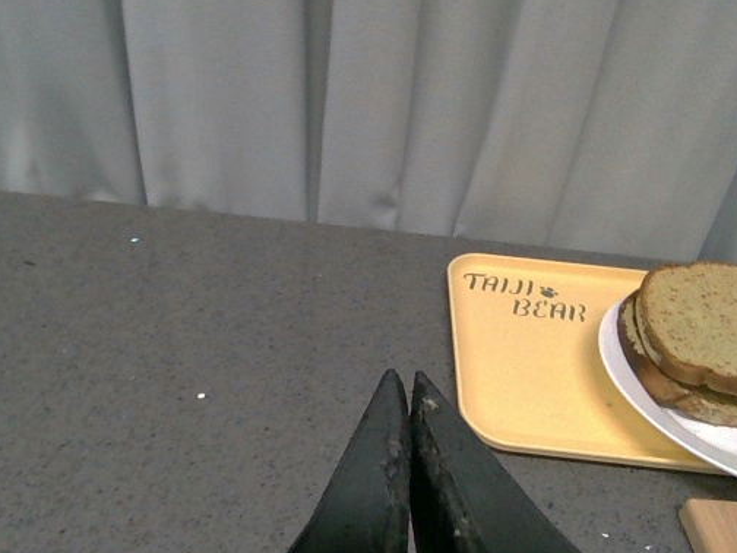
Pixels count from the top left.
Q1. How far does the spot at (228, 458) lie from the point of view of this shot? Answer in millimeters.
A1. 375 mm

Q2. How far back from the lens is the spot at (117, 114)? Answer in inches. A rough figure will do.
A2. 23 in

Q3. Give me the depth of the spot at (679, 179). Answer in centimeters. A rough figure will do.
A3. 57 cm

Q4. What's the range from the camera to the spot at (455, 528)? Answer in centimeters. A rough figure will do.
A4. 7 cm

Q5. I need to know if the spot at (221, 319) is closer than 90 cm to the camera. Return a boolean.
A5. true

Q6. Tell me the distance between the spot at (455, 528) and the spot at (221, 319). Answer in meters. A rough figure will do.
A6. 0.44 m

